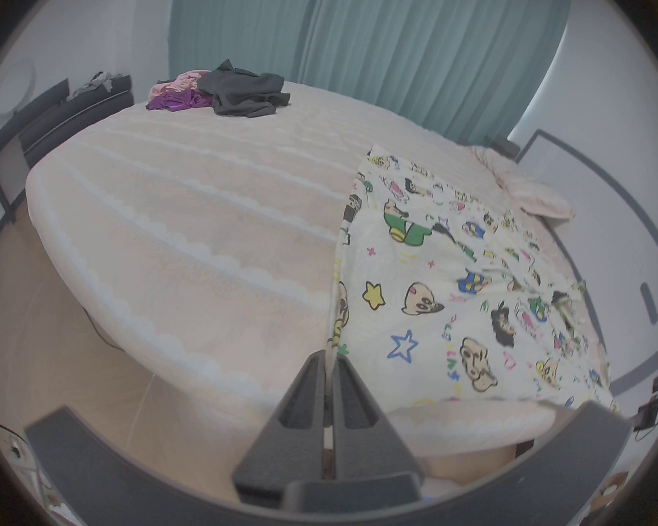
1. In terms of distance to the camera, which is greater: the spot at pixel (x=474, y=148) or the spot at pixel (x=291, y=338)?
Options: the spot at pixel (x=474, y=148) | the spot at pixel (x=291, y=338)
the spot at pixel (x=474, y=148)
2. Depth reading at the spot at pixel (x=271, y=336)?
Options: 73 millimetres | 122 millimetres | 205 millimetres
122 millimetres
3. What's the depth of the spot at pixel (x=341, y=158) in this frame?
Options: 308 millimetres | 508 millimetres
308 millimetres
4. Distance from the spot at pixel (x=260, y=308) to the spot at pixel (x=291, y=338)?
Options: 32 millimetres | 16 millimetres | 8 millimetres | 63 millimetres
32 millimetres
5. Could you estimate how far the spot at pixel (x=312, y=219) is from the camera?
Options: 92 millimetres | 200 millimetres
200 millimetres
6. Please give distance of the spot at pixel (x=474, y=148) from the spot at pixel (x=341, y=158).
Options: 372 millimetres | 1185 millimetres | 664 millimetres | 208 millimetres
1185 millimetres
7. what's the real distance the spot at pixel (x=271, y=336) to the spot at pixel (x=473, y=126)
Options: 3051 millimetres | 1925 millimetres
1925 millimetres
